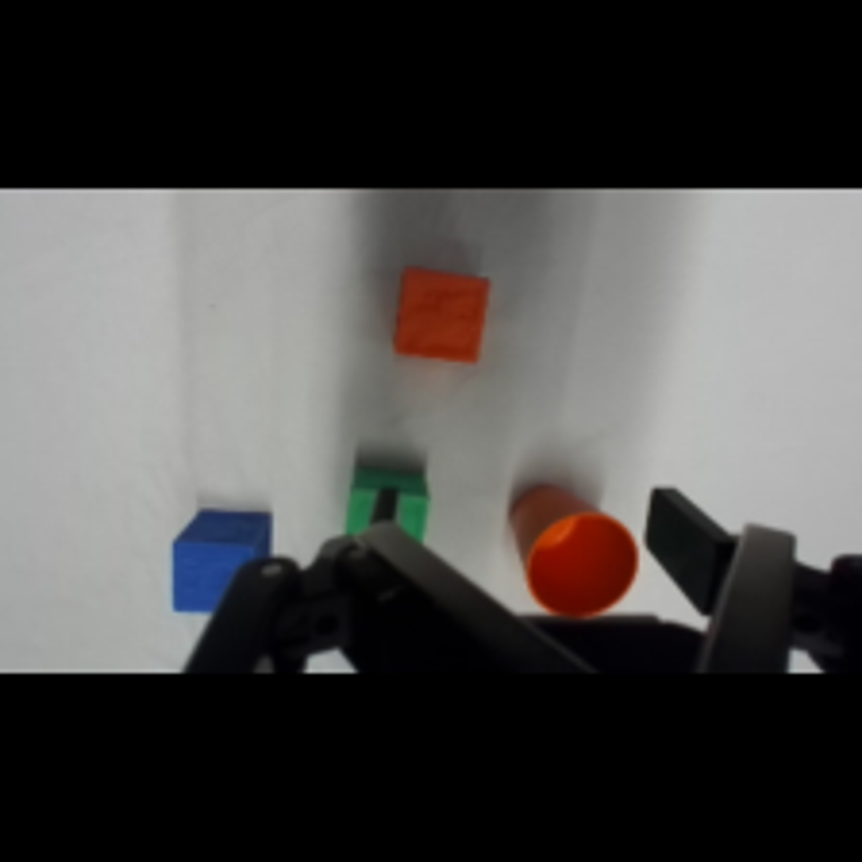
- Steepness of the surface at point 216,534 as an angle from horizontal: 86°
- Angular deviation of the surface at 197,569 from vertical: 89°
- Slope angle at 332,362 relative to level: 0°
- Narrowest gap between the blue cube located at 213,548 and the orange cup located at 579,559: 0.181m
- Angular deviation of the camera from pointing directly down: 14°
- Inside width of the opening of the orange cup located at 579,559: 0.074m
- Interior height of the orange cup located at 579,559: 0.073m
